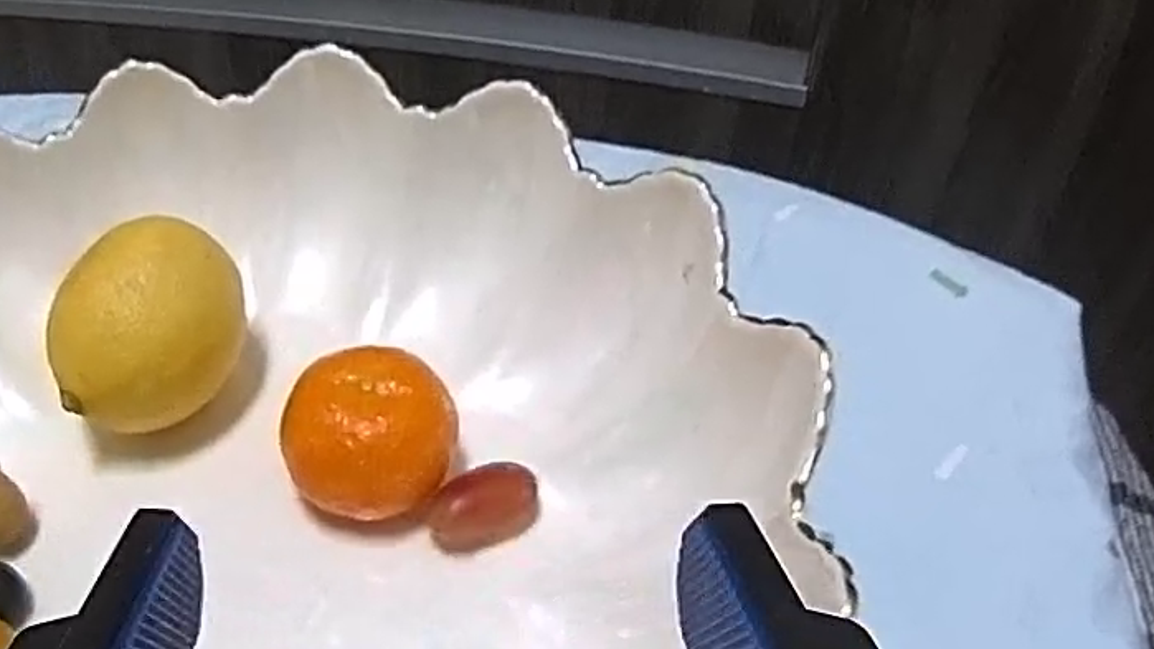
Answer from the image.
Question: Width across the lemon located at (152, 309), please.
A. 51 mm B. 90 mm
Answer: A

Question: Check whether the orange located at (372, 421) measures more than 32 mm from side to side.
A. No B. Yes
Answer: B

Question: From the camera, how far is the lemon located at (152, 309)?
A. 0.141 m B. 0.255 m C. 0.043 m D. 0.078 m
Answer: B

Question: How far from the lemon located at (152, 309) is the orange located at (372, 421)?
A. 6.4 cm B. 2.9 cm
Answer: A

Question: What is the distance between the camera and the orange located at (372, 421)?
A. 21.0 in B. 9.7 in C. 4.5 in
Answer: B

